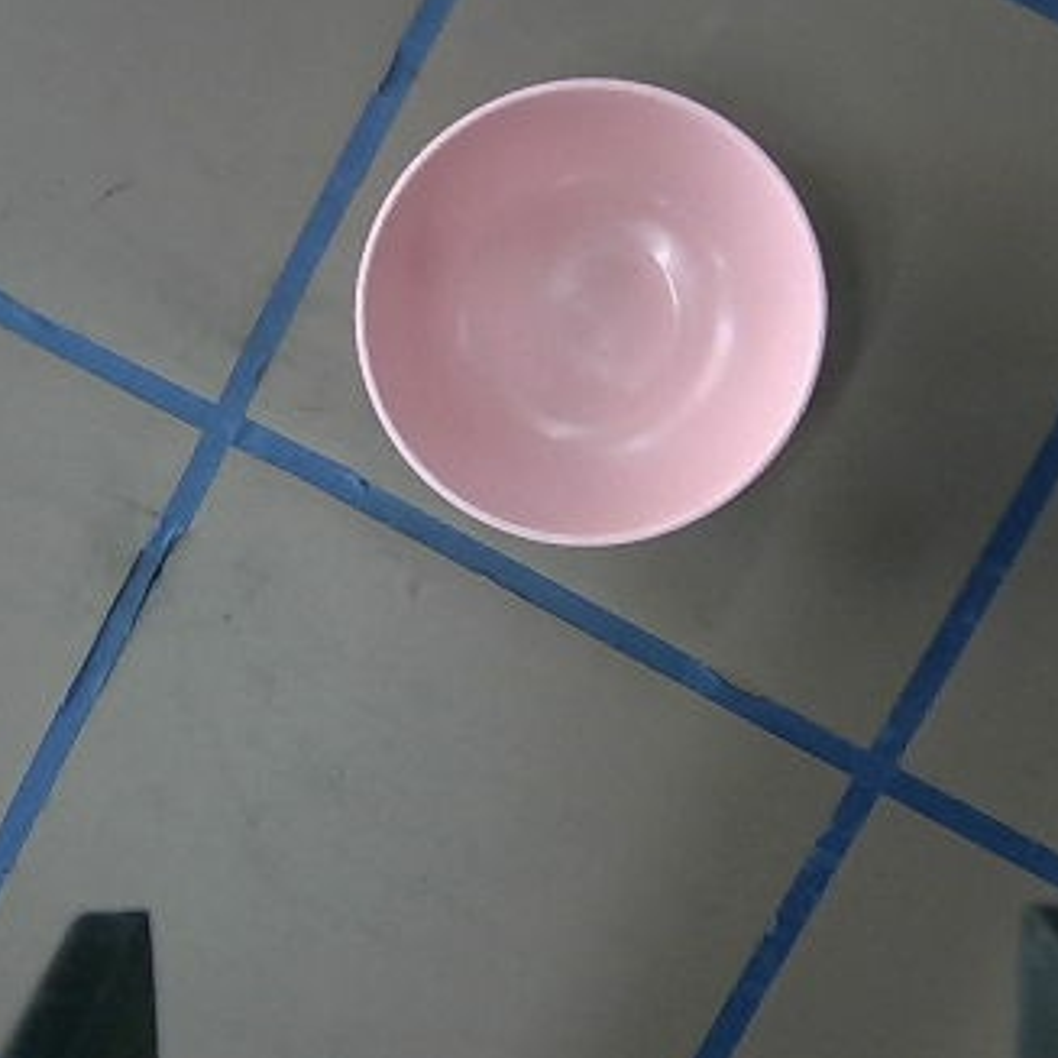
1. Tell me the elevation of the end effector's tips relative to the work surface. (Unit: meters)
0.327 meters
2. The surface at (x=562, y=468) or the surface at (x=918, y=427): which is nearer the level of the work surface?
The surface at (x=918, y=427)
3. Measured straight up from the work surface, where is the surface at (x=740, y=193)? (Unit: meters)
0.040 meters
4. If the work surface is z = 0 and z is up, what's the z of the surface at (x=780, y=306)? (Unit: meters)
0.037 meters
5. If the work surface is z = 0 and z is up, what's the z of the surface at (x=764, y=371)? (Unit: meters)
0.034 meters
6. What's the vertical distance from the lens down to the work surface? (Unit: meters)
0.486 meters
